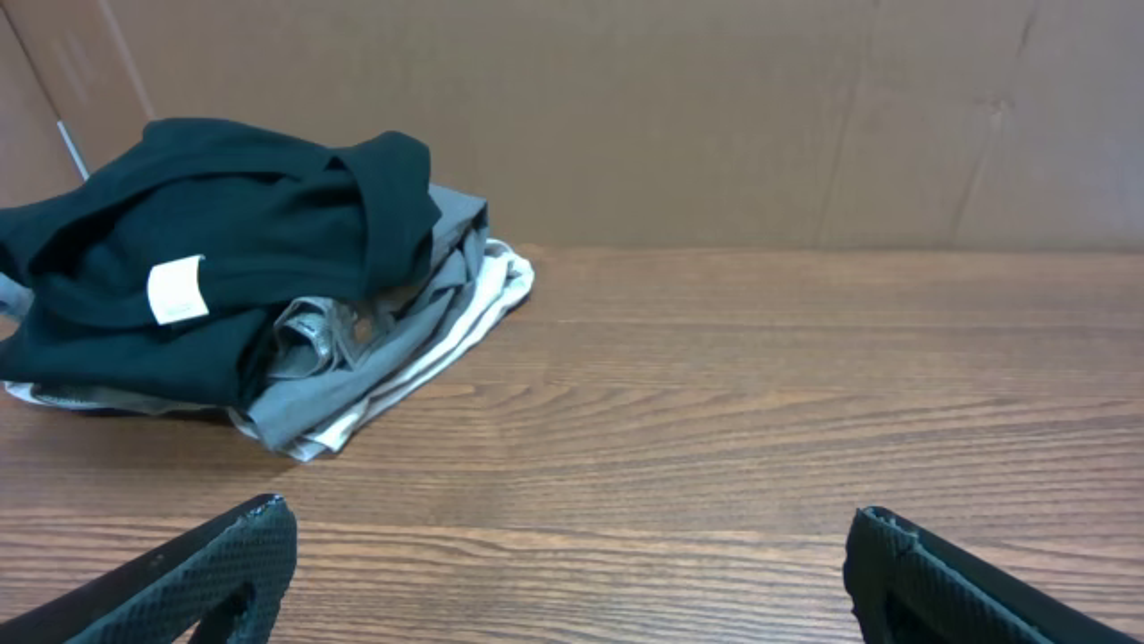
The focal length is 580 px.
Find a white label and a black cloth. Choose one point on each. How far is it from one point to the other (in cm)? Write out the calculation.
White label: at (172, 279), depth ≈ 30.2 cm
Black cloth: at (304, 217), depth ≈ 33.3 cm
Difference in the image plane ≈ 6.8 cm
Depth difference = 33.3 − 30.2 = 3.1 cm
Straight-line distance = √(difference in the image plane² + depth difference²) = √(6.8² + 3.1²) = 7.5 cm
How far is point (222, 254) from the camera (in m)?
0.313
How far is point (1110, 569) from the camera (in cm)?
28.0
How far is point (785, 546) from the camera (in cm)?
29.1
